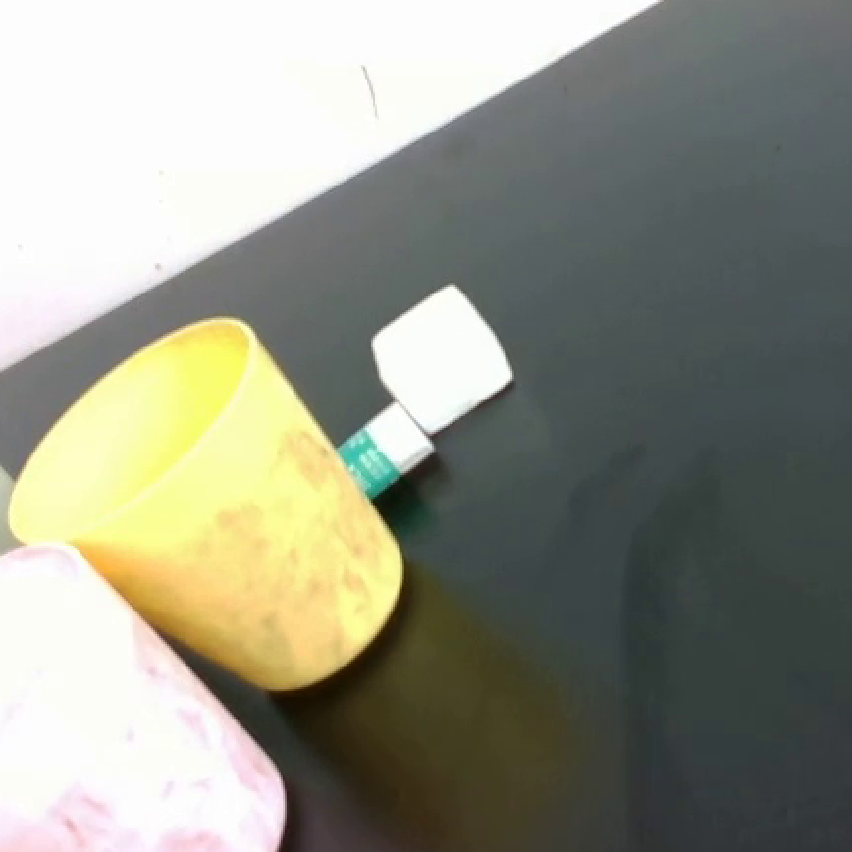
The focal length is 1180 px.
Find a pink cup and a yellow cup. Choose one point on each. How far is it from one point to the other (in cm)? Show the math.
Pink cup: pixel (63, 746), depth ≈ 20.6 cm
Yellow cup: pixel (222, 511), depth ≈ 24.3 cm
Gap in the image plane ≈ 4.3 cm
Depth gap = 24.3 - 20.6 = 3.7 cm
Total distance = √(gap in the image plane² + depth gap²) = √(4.3² + 3.7²) = 5.7 cm
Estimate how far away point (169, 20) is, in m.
0.478
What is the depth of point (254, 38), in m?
0.484
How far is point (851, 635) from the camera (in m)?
0.220
